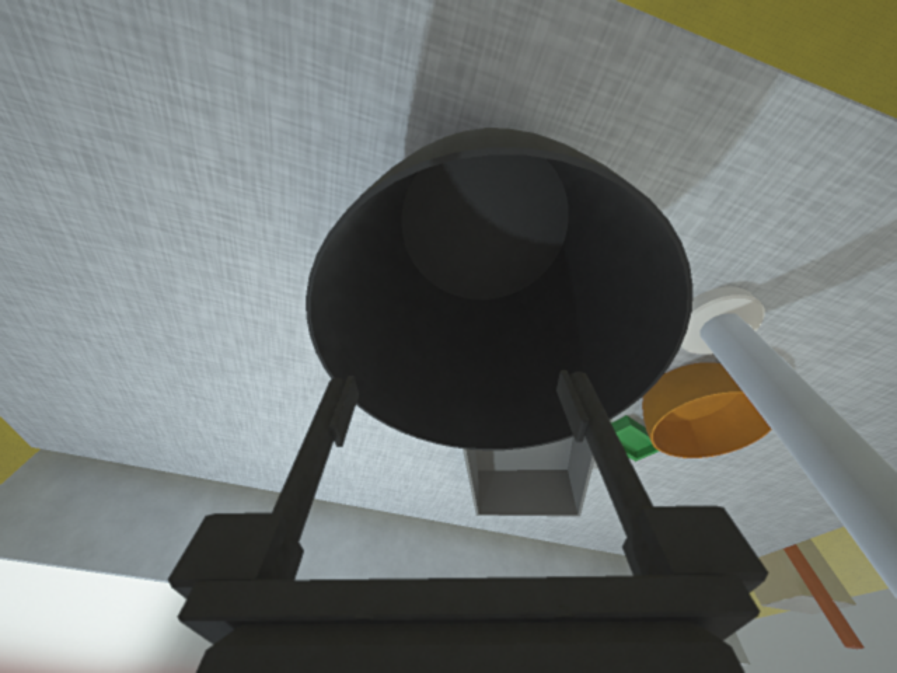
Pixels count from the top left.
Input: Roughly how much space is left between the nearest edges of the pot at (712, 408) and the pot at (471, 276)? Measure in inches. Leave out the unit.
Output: 9.0
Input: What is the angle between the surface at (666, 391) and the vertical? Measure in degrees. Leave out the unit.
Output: 8
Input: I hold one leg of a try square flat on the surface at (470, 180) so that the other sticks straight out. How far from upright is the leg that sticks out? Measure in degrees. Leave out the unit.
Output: 0
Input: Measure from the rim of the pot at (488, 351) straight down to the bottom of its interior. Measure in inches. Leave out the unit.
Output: 7.5
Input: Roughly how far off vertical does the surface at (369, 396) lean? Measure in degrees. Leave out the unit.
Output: 1
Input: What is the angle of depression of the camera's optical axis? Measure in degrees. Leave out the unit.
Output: 50
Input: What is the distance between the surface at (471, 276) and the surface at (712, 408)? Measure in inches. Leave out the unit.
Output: 17.2
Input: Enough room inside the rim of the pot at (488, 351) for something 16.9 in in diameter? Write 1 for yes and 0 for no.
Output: 0
